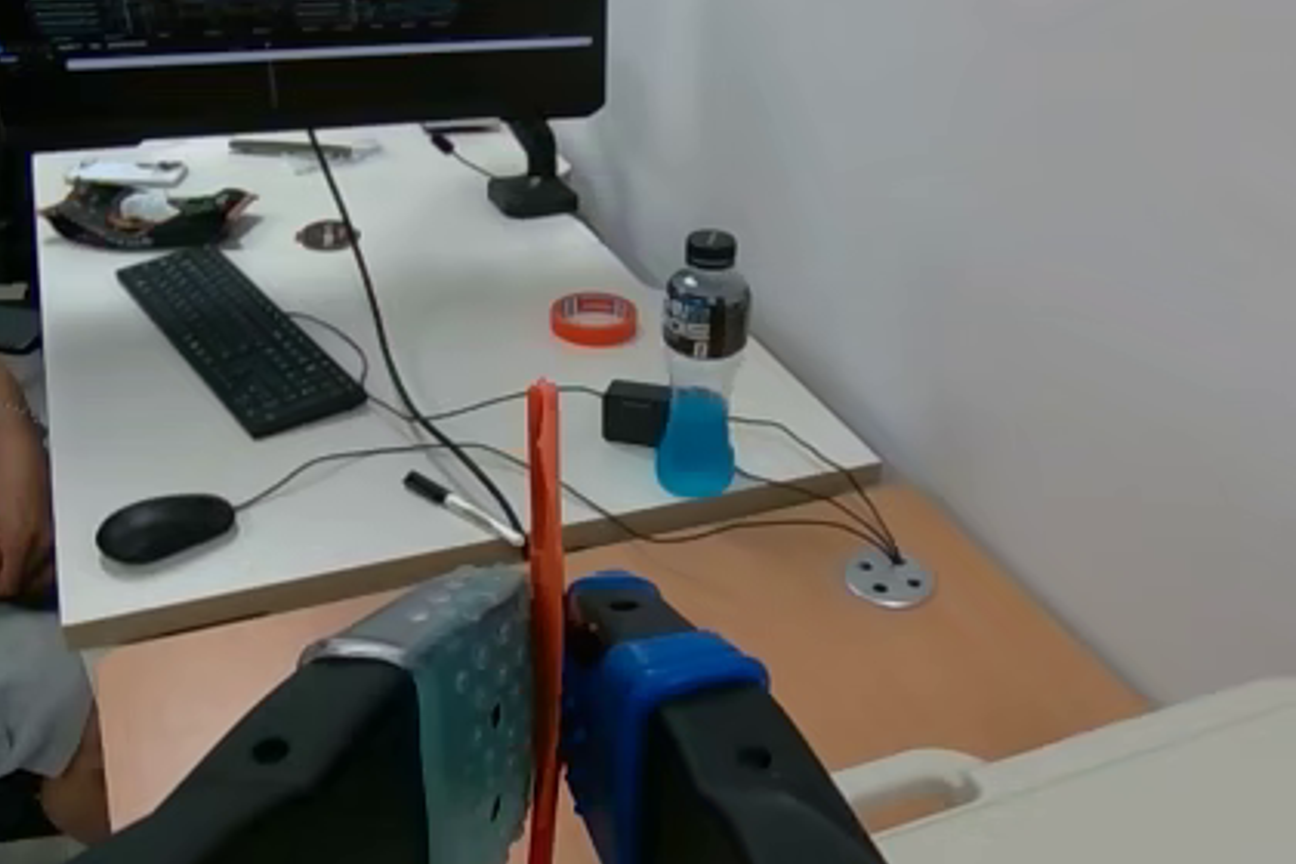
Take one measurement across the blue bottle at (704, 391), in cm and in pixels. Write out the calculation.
Physical size ≈ 21.9 cm
Opposite edges: (700, 496), (711, 234)
Size in pixels = √((711 - 700)² + (496 - 234)²) = 262 px
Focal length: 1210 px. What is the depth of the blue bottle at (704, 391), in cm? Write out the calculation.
Depth = focal length × physical size / size in pixels = 1210 × 21.9 / 262 = 101.1 cm
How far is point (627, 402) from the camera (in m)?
1.062
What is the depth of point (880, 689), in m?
0.866
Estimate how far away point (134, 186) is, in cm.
143.9
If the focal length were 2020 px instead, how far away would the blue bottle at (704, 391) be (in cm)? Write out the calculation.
Depth = focal length × physical size / size in pixels = 2020 × 21.9 / 262 = 168.8 cm
